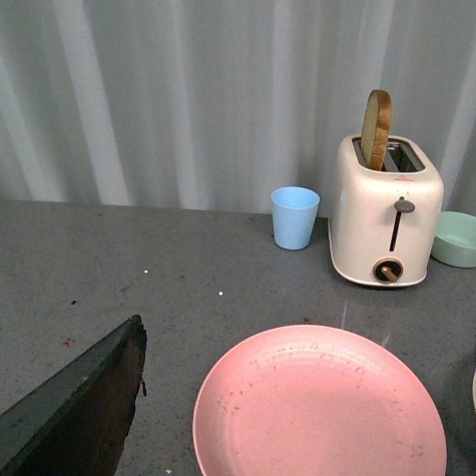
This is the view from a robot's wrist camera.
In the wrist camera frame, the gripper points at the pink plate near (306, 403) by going down.
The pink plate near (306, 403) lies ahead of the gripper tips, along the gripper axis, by 194 mm.
